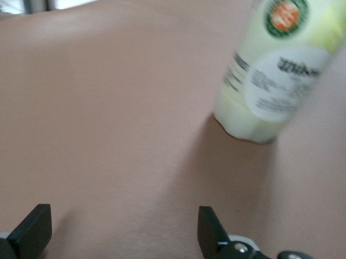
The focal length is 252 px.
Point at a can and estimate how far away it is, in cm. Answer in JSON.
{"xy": [275, 69], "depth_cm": 19.4}
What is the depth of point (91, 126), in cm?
23.3
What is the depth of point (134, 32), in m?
0.410
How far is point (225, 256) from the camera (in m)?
0.095
